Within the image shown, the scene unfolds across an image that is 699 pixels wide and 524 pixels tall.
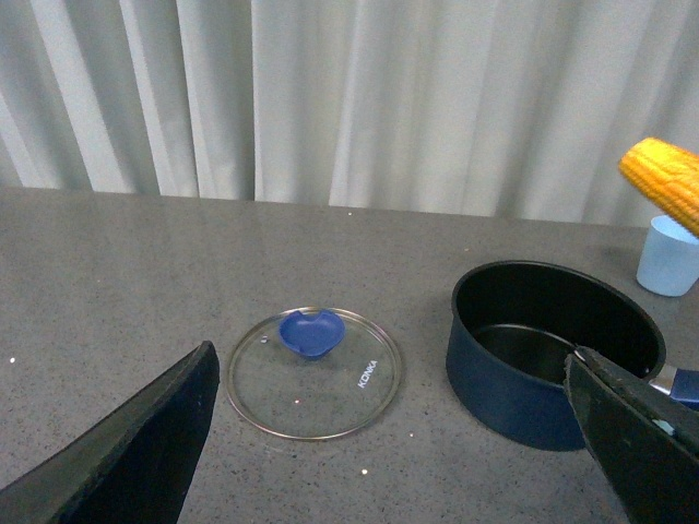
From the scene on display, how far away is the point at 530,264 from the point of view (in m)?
0.44

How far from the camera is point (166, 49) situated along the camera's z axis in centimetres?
62.3

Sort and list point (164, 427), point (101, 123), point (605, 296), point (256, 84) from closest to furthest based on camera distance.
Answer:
point (164, 427), point (605, 296), point (256, 84), point (101, 123)

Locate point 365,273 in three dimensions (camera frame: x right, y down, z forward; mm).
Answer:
(22, 6, 575)

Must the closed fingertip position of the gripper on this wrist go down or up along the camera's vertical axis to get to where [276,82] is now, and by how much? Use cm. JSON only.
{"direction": "up", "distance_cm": 28.9}

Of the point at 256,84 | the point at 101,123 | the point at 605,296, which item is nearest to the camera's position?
the point at 605,296

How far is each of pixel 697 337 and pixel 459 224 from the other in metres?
0.34

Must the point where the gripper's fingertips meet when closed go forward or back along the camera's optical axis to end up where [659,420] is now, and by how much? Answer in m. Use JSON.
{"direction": "back", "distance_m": 0.028}

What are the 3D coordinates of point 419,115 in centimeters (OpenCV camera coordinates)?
(10.9, -23.4, 66.3)

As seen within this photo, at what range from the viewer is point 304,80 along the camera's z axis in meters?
0.63

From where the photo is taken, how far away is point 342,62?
62.1cm

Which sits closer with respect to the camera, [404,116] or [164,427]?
[164,427]

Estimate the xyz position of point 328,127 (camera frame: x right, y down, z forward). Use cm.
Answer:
(-3.2, -22.2, 68.2)

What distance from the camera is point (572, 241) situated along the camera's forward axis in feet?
2.17

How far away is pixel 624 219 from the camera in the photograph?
73.4cm

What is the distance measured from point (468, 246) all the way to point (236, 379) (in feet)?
1.28

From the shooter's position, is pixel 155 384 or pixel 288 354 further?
pixel 288 354

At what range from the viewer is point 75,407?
0.38 metres

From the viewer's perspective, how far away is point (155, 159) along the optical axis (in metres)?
0.71

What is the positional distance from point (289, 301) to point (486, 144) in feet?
1.28

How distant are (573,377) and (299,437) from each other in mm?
298

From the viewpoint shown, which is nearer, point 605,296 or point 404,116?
point 605,296

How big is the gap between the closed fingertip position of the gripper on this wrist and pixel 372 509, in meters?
0.26

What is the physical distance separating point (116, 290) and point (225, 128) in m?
0.30

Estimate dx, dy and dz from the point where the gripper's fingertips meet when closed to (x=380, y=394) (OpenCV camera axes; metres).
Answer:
(0.021, 0.093, 0.296)

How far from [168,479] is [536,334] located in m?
0.45

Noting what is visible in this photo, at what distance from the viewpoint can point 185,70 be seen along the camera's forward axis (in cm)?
65.0
